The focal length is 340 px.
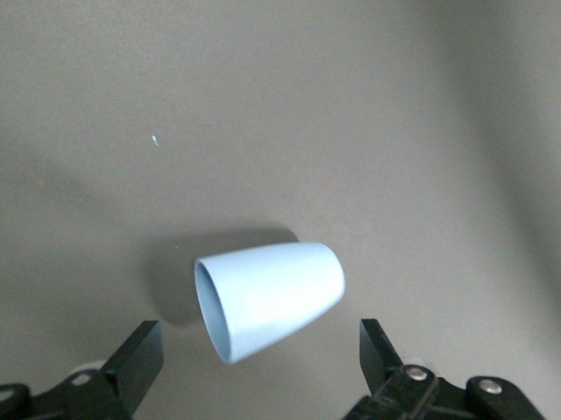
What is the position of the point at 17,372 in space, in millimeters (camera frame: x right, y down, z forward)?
(-192, 114, 243)

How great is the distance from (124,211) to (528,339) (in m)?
0.598

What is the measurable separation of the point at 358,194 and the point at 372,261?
77mm

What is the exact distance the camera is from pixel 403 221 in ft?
1.212

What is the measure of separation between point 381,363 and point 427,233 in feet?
0.995

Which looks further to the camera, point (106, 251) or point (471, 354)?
point (471, 354)

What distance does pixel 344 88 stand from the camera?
1.007 feet

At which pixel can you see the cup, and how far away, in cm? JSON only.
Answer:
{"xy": [269, 297], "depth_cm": 23.3}

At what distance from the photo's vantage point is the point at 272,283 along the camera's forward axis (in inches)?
9.38

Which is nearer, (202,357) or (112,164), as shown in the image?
(112,164)

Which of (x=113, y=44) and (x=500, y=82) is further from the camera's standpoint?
(x=500, y=82)

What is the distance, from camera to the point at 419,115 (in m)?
0.349

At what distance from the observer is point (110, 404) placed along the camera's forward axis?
0.086 metres

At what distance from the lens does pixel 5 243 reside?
0.225 metres

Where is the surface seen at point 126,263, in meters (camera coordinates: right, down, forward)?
(-0.120, 0.039, 0.260)

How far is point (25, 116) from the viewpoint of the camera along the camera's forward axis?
21.6 cm

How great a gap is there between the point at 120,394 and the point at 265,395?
0.856 ft

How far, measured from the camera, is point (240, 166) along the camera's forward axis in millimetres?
282
